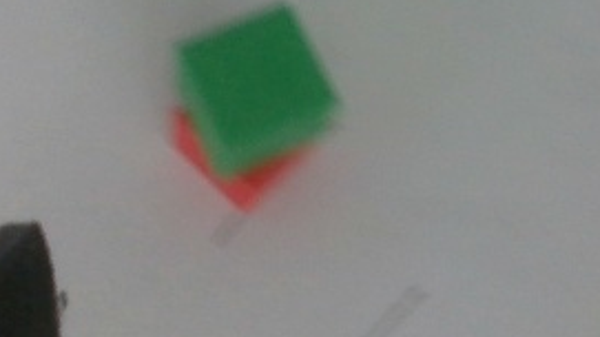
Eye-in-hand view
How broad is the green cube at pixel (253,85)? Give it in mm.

About 55 mm.

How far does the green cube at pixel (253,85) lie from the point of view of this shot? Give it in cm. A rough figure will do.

It's roughly 39 cm from the lens.

